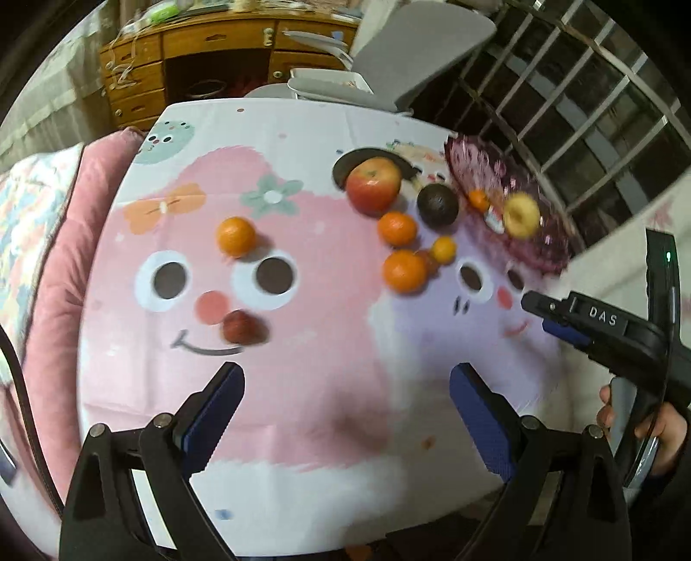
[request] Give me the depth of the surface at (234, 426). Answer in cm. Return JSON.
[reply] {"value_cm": 19.6}
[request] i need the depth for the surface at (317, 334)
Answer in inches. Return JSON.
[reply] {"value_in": 9.7}
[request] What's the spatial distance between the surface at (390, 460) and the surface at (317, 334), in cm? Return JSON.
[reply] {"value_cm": 14.4}
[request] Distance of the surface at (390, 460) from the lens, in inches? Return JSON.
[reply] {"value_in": 8.5}
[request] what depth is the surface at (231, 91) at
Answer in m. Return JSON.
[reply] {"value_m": 1.060}
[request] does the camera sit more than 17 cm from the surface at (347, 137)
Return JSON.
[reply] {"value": true}
